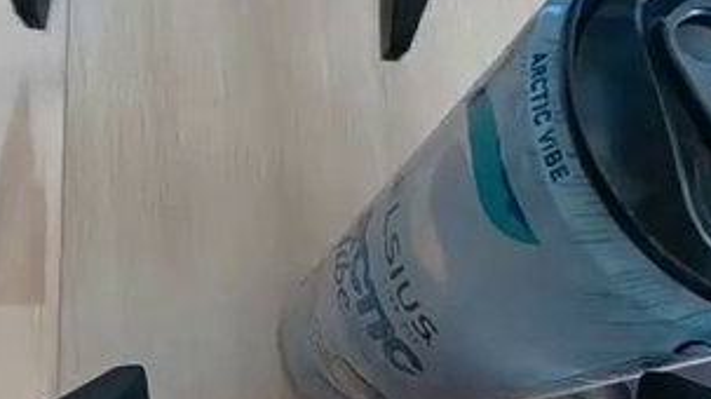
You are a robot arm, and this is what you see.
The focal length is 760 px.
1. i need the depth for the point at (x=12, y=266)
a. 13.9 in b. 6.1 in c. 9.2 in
a
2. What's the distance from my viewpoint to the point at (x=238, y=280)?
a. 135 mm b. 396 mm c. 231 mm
c
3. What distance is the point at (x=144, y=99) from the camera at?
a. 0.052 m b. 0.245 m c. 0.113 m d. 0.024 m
b
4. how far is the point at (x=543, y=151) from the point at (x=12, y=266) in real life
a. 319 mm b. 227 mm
a
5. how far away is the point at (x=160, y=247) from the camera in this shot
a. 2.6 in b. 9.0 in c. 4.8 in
b
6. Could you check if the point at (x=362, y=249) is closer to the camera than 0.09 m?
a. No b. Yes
a
